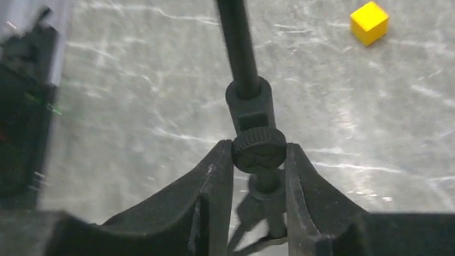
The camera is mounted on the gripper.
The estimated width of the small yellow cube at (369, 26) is 3.3 cm.
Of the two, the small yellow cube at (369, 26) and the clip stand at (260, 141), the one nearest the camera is the clip stand.
